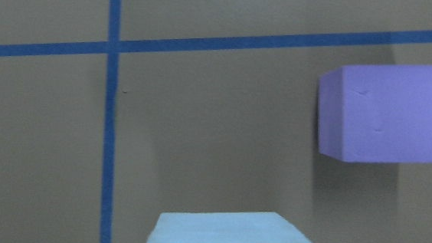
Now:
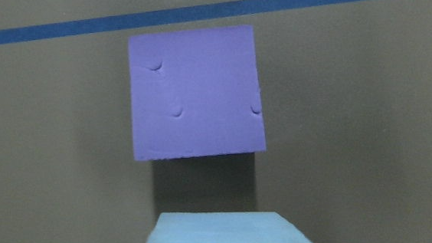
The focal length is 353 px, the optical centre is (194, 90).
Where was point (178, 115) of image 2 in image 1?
[380, 130]
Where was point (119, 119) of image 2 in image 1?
[288, 120]
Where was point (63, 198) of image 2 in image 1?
[240, 178]
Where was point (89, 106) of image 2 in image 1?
[264, 107]
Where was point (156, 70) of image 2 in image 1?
[364, 94]
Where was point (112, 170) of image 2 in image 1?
[281, 160]
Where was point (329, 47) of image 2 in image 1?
out of view
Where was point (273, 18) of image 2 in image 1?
[426, 49]
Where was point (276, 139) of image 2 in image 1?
hidden
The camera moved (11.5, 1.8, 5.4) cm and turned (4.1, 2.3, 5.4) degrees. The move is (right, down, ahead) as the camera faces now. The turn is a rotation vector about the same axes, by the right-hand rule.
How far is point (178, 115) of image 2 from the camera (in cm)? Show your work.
Same point in image 1: (380, 130)
Lens distortion: small
Without the rotation = (380, 130) rotated by (-4.1, -2.3, -5.4) degrees = (368, 138)
Shift in x = 368 - 178 = 190 px
Pixels from centre = 368 - 194 = 174 px
Depth = (focal length × move right - pixels from centre × move ahead) / shift = (353 × 11.5 - 174 × 5.4) / 190 = (4059.5 - 939.6) / 190 = 3119.9 / 190 = 16.4 cm
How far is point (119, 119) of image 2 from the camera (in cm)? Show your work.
Same point in image 1: (288, 120)
Lens distortion: small
Without the rotation = (288, 120) rotated by (-4.1, -2.3, -5.4) degrees = (277, 137)
Shift in x = 277 - 119 = 158 px
Pixels from centre = 277 - 194 = 83 px
Depth = (focal length × move right - pixels from centre × move ahead) / shift = (353 × 11.5 - 83 × 5.4) / 158 = (4059.5 - 448.2) / 158 = 3611.3 / 158 = 22.9 cm
